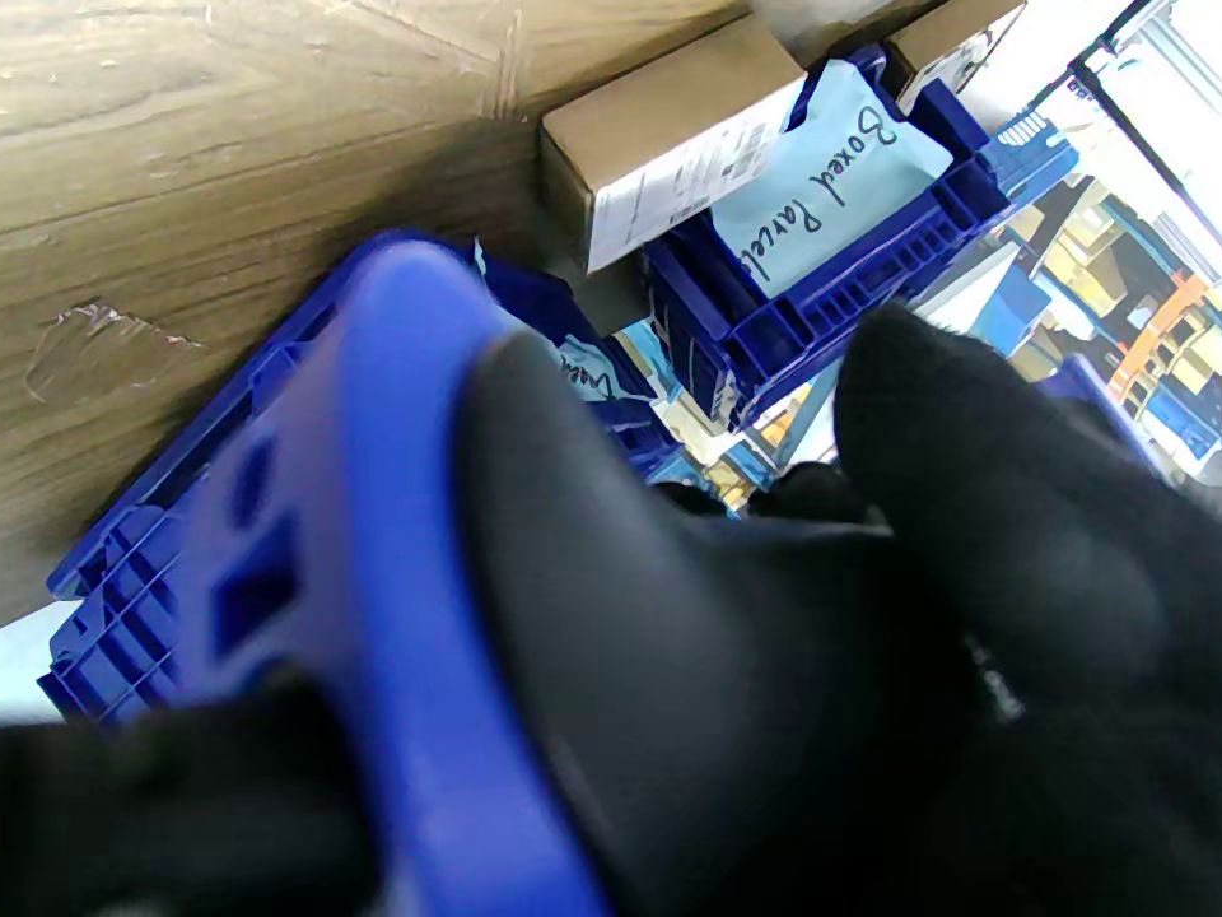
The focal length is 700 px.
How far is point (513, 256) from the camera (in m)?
0.410
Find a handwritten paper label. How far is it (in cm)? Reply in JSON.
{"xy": [856, 163], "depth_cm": 43.0}
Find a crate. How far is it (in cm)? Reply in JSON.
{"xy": [747, 341], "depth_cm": 42.0}
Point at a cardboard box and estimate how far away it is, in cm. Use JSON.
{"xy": [663, 138], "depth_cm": 31.3}
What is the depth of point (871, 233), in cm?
42.1
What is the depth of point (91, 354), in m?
0.264
